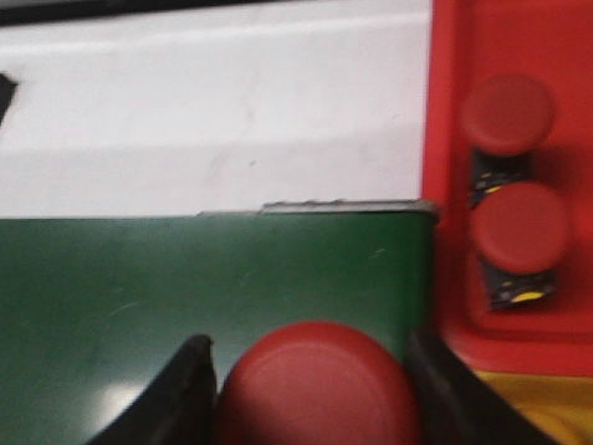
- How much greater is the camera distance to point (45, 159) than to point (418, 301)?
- Point (45, 159) is farther by 16.2 centimetres.
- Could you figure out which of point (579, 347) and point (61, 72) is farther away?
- That would be point (61, 72).
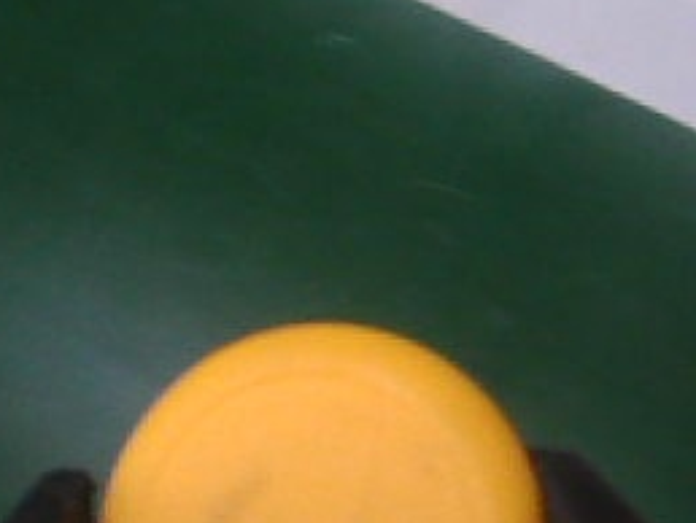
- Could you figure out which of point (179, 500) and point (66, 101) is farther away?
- That would be point (66, 101).
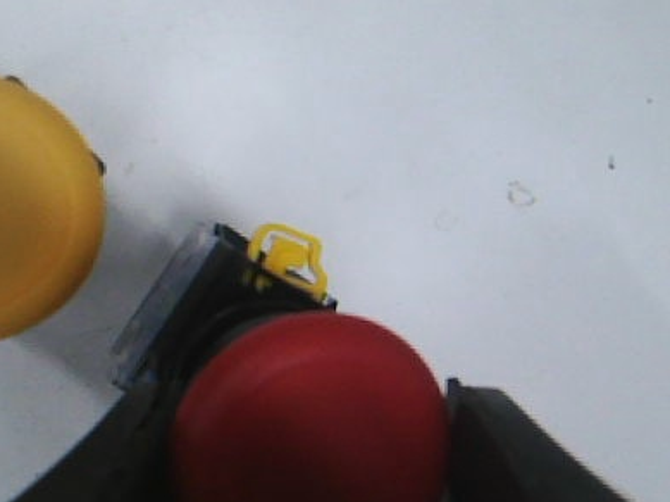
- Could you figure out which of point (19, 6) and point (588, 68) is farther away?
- That would be point (588, 68).
